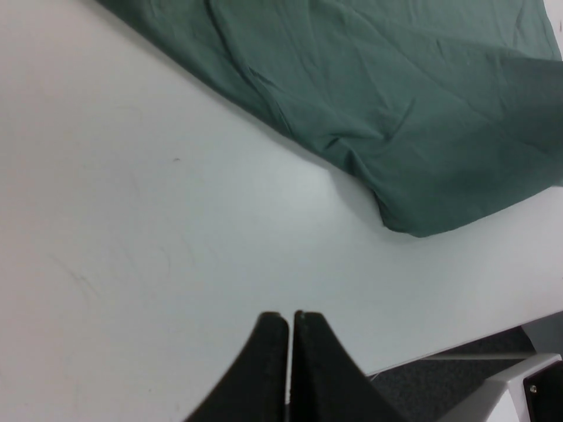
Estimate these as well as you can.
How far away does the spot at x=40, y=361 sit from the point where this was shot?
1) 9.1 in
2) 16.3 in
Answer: 1
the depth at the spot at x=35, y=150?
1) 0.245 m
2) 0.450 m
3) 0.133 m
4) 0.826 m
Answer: 1
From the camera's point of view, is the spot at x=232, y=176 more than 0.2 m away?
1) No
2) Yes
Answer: 2
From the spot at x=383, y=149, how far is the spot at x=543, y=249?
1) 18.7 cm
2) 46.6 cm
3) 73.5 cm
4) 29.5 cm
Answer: 4
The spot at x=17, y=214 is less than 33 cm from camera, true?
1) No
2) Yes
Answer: 2
